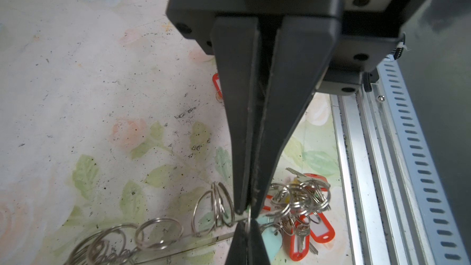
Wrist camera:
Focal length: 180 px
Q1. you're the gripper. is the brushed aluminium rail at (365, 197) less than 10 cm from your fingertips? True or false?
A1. false

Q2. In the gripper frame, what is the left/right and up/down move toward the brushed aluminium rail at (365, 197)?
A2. The gripper should go 149 mm right and 81 mm down.

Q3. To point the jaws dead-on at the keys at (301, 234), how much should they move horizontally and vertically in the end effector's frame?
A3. The alignment correction needed for the keys at (301, 234) in the gripper frame is 59 mm right and 90 mm down.

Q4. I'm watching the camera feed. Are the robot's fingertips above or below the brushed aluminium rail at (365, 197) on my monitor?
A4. In the 2D image, the robot's fingertips are below the brushed aluminium rail at (365, 197).

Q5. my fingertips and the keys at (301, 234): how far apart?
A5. About 124 mm from the keys at (301, 234).

